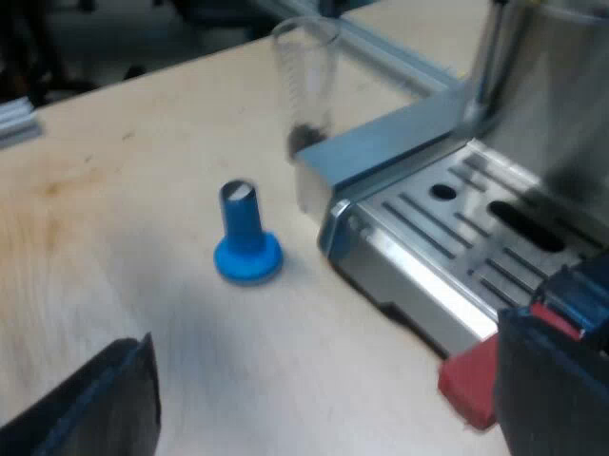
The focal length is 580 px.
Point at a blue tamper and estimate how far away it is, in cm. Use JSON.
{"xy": [248, 256], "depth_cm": 41.5}
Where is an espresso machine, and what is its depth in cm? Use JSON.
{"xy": [458, 199], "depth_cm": 39.6}
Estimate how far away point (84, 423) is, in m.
0.076
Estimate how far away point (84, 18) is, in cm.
249.7
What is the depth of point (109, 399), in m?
0.084
